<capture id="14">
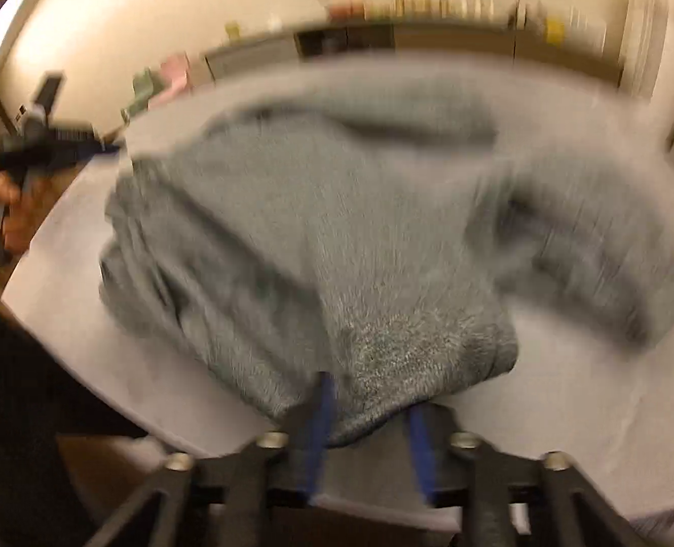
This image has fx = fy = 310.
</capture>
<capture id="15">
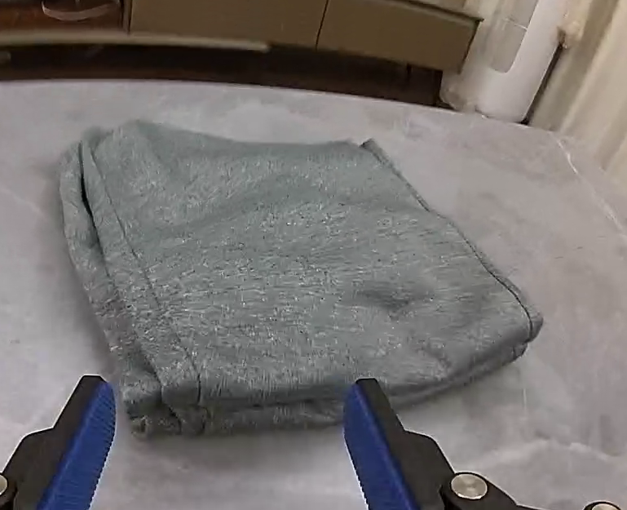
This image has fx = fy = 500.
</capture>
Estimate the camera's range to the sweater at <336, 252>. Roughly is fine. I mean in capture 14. 12 cm
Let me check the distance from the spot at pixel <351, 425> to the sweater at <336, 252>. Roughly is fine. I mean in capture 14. 6 cm
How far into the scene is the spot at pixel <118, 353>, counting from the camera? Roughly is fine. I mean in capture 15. 27 cm
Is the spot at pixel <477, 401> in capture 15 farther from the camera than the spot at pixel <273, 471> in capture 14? yes
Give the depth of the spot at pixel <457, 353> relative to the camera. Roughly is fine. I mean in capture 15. 33 cm
